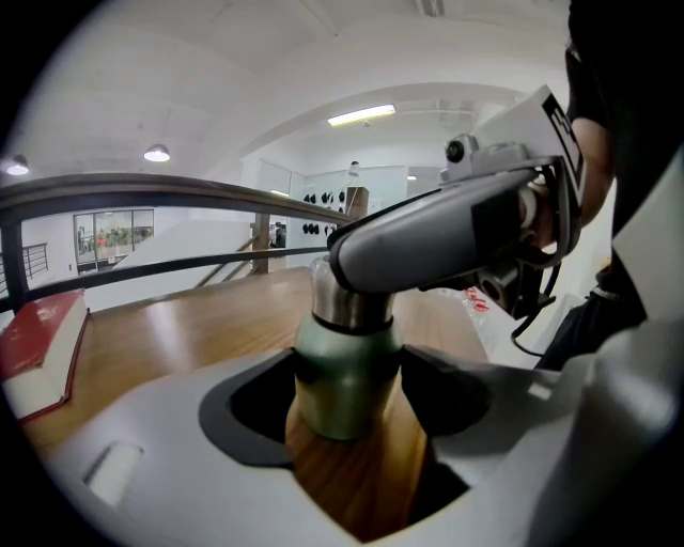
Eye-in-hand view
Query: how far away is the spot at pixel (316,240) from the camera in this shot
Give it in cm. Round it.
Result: about 384 cm
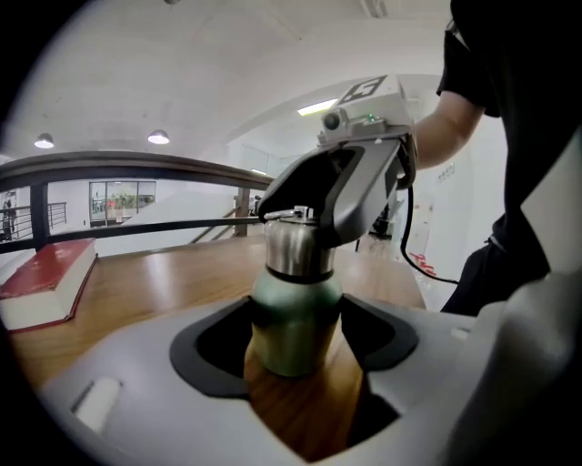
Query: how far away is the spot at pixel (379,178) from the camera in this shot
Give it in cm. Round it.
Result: about 6 cm
